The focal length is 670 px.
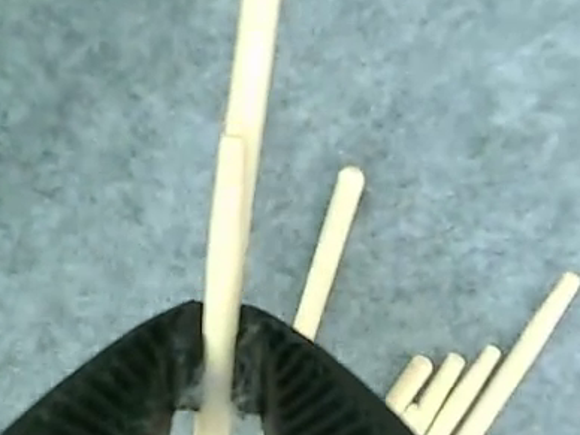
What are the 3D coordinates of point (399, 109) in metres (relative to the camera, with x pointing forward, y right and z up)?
(0.145, 0.024, 0.023)

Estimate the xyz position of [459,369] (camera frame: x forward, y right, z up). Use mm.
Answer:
(174, 43, -39)

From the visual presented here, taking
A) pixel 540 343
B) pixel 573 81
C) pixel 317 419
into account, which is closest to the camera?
pixel 317 419

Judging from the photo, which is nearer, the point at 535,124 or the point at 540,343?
the point at 535,124

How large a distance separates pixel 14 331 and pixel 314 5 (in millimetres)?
109

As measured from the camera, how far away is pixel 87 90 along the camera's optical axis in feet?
0.466

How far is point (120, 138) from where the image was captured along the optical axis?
0.147 m

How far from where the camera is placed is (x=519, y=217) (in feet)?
0.515

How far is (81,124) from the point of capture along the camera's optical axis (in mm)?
145

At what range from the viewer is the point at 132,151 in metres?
0.148

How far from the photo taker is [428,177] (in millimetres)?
152

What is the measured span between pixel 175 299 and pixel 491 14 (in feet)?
0.316

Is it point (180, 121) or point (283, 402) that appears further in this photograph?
point (180, 121)

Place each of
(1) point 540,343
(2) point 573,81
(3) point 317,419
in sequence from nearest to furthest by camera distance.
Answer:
1. (3) point 317,419
2. (2) point 573,81
3. (1) point 540,343

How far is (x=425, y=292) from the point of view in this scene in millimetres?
166

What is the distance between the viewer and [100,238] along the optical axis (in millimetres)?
158

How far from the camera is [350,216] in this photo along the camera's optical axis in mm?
152

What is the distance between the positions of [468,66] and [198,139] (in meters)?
0.059

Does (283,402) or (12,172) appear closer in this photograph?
(283,402)

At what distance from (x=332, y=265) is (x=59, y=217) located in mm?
65

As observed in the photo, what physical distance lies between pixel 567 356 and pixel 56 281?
12.9 centimetres

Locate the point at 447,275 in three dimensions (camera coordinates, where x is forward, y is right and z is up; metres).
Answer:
(0.164, 0.038, -0.014)

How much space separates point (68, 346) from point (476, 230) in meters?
0.105
